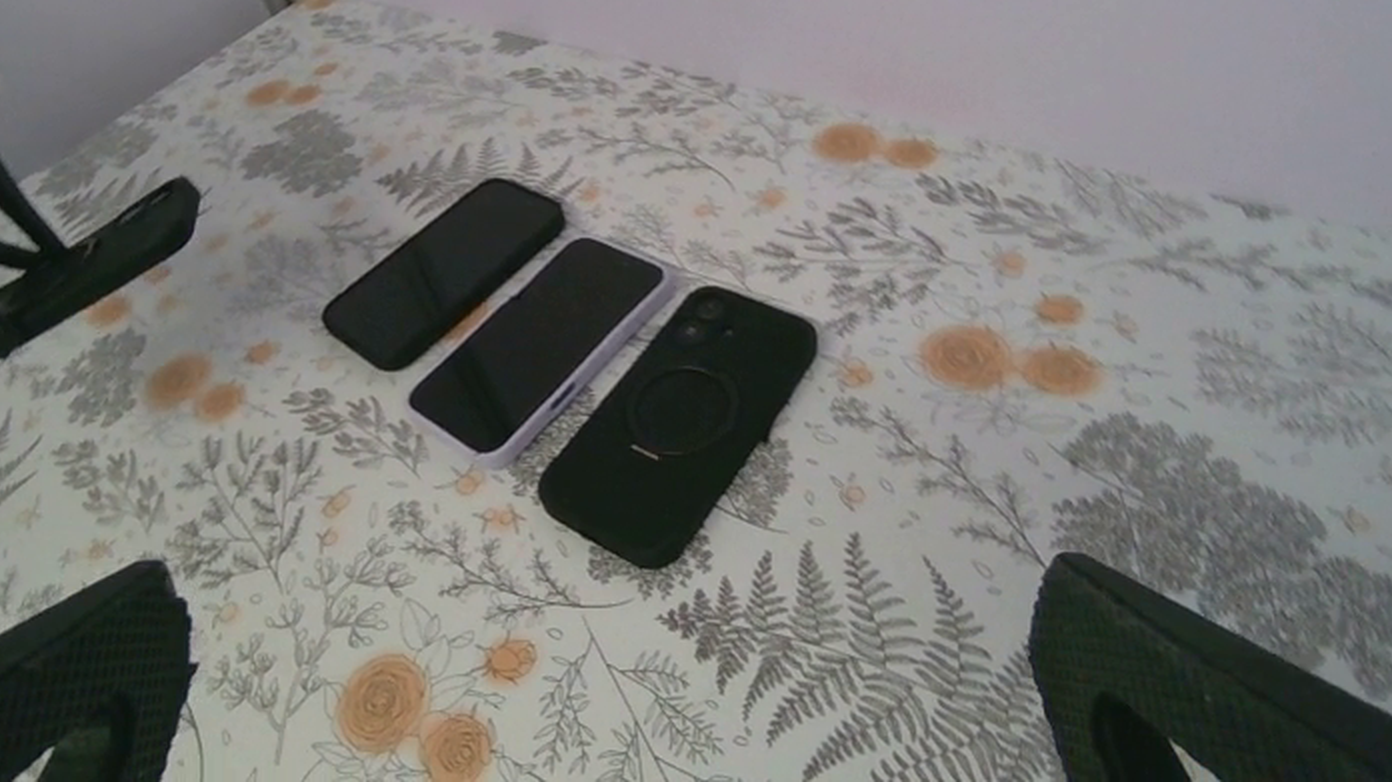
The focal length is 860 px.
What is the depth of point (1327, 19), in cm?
36.9
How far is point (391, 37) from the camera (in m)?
0.770
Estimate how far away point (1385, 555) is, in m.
0.314
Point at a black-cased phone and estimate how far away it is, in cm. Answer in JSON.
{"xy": [417, 293], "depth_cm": 50.7}
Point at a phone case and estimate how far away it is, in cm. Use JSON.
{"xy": [647, 467], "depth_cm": 39.4}
